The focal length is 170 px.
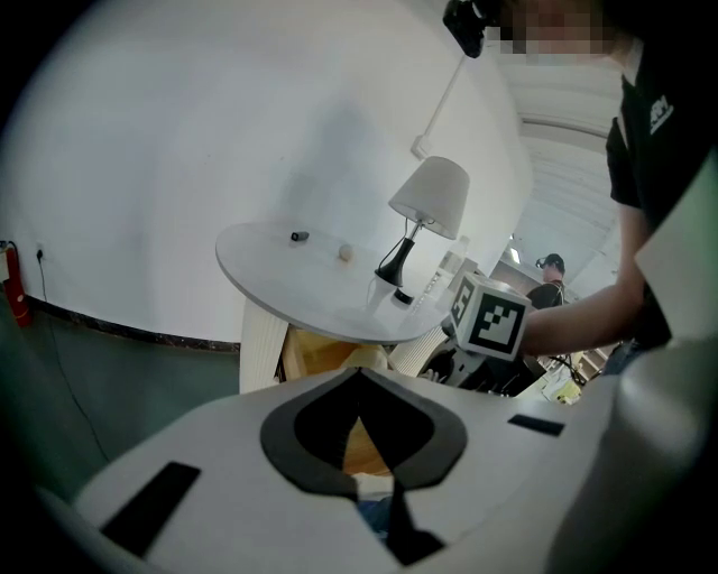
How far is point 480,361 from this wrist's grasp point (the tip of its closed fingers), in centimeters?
12.9

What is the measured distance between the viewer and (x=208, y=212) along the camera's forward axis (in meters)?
0.454

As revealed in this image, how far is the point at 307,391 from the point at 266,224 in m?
0.515

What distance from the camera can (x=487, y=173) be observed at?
0.977m

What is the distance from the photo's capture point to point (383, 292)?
393 mm

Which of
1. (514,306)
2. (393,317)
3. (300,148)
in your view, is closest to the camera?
(514,306)

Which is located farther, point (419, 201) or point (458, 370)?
point (419, 201)

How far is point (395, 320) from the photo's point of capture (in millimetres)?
288

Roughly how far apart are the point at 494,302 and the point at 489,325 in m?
0.023

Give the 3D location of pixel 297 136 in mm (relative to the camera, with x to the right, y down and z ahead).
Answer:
(-214, -533, 462)

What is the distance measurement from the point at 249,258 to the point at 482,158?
5.022ft

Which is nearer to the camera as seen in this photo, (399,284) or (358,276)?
(358,276)

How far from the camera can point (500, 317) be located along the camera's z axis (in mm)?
134

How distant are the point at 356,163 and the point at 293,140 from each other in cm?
26.2

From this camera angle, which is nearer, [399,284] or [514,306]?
[514,306]

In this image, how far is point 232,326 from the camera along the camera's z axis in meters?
0.718

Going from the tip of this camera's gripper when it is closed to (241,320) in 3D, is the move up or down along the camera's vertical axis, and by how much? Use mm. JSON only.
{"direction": "down", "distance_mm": 111}

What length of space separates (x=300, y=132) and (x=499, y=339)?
76.2 centimetres

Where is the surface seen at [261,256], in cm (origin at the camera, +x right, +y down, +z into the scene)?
(-16.9, -5.3, 27.1)

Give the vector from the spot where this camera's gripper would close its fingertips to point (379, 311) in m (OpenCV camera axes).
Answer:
(0.029, -0.010, 0.182)

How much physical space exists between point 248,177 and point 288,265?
0.460m

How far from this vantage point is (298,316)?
0.181 m

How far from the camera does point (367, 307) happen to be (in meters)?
0.283

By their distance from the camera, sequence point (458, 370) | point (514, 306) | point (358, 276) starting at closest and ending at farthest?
1. point (514, 306)
2. point (458, 370)
3. point (358, 276)

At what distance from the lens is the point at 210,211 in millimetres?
456

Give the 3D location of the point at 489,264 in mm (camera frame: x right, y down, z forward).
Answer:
(1628, -281, 1790)

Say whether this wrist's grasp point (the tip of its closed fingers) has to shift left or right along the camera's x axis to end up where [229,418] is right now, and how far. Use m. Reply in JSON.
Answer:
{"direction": "left", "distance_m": 0.060}
